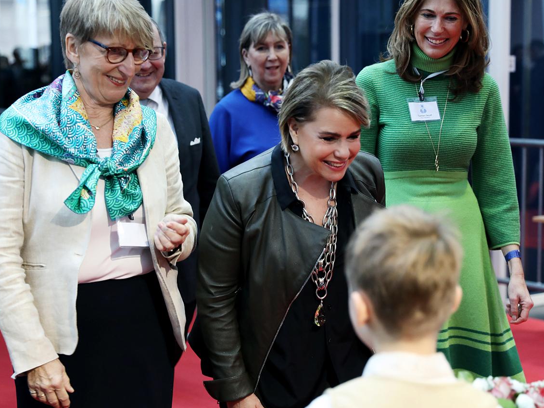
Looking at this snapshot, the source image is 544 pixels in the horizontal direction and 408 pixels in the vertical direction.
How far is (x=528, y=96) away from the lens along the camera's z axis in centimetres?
667

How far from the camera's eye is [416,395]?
1390 millimetres

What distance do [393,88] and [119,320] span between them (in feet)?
3.67

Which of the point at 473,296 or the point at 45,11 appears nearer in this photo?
the point at 473,296

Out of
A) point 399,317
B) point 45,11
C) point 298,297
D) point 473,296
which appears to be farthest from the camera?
point 45,11

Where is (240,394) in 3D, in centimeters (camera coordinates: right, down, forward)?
(-8, 47, 222)

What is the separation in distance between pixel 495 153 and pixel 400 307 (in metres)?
1.54

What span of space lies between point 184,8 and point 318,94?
5980 millimetres

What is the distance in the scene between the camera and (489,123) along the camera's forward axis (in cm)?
280

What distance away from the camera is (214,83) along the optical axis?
8.08 m

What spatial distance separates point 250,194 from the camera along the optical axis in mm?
2238

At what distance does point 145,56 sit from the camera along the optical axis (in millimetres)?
2369

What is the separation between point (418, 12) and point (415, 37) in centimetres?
8

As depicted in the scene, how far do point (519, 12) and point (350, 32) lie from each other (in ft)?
4.46

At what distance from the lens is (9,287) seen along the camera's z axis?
6.94ft

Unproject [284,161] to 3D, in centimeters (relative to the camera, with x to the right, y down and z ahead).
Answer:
(3, -11, 230)

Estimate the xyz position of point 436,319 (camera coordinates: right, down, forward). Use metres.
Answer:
(0.26, 0.18, 1.42)

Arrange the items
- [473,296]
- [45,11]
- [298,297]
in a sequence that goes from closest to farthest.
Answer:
[298,297], [473,296], [45,11]

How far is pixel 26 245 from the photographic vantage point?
220 centimetres

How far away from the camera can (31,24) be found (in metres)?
7.48

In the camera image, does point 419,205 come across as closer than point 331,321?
No

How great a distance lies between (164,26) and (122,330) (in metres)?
6.02
